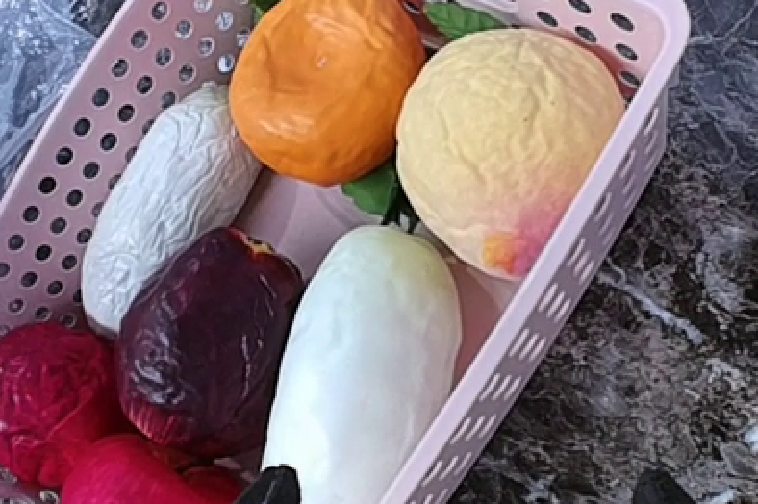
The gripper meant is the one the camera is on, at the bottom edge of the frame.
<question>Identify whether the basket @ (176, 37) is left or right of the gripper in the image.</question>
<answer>Left.</answer>
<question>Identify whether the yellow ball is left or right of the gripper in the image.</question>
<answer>Right.</answer>
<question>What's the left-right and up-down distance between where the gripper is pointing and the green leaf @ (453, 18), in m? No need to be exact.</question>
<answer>Left by 0.00 metres, then up by 0.04 metres.</answer>
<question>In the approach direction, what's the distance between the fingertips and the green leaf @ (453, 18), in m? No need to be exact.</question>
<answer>Roughly 0.15 metres.</answer>
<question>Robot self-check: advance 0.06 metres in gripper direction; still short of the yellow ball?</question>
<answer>Yes.</answer>
